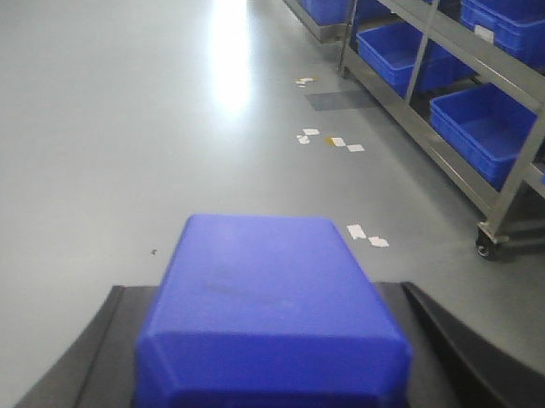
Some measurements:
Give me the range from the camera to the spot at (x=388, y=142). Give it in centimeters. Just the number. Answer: 205.6
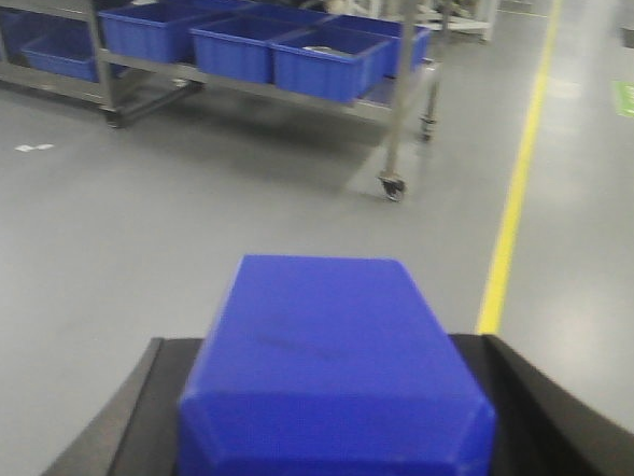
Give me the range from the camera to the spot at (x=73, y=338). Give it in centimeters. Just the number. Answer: 149.3
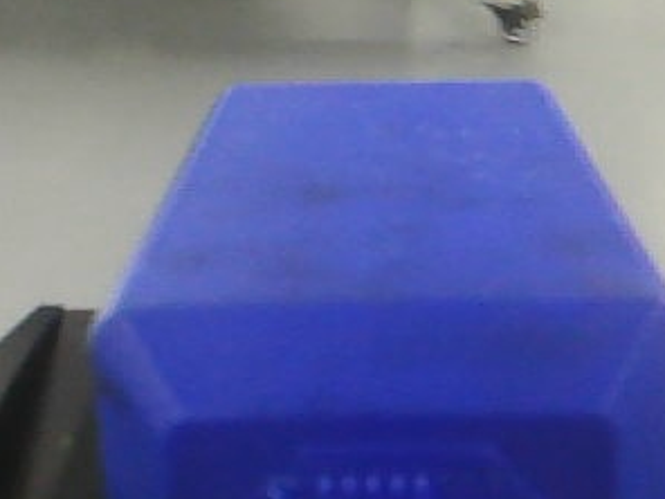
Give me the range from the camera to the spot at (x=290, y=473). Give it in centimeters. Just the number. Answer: 7.9
